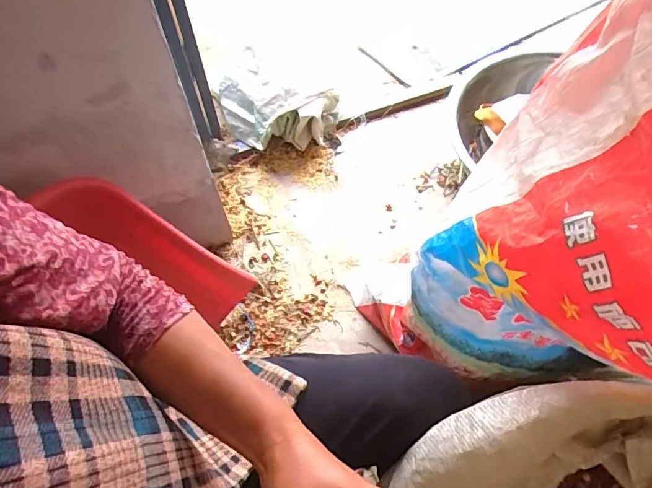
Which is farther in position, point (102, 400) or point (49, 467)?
point (102, 400)

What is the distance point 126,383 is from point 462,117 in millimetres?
1128

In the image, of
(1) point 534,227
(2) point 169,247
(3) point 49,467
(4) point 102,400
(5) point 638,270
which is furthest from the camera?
(2) point 169,247

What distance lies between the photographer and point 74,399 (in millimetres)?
252

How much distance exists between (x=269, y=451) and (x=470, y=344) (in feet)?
1.44

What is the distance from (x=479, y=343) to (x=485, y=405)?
18.6 cm

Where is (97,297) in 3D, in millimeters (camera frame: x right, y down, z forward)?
(-159, 37, 310)

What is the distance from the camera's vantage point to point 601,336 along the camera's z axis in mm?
381

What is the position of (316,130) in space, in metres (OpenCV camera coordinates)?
(-0.026, -0.313, 1.222)

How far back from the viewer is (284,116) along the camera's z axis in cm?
117.5

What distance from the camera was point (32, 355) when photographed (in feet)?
0.75

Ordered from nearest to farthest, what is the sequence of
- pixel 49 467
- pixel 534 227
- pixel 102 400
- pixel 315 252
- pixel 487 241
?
pixel 49 467 < pixel 102 400 < pixel 534 227 < pixel 487 241 < pixel 315 252

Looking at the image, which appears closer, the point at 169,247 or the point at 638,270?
the point at 638,270

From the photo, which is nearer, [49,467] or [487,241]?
[49,467]

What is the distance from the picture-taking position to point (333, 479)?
282 mm

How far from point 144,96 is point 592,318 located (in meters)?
0.69

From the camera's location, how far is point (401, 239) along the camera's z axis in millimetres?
1143

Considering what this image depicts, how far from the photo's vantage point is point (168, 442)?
0.32m

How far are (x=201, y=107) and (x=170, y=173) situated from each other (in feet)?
1.11

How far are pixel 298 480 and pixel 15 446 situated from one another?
15.9 cm

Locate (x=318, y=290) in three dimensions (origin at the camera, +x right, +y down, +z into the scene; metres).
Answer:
(-0.018, 0.109, 1.050)

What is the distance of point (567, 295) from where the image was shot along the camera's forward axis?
37.8 centimetres

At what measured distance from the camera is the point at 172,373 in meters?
0.34
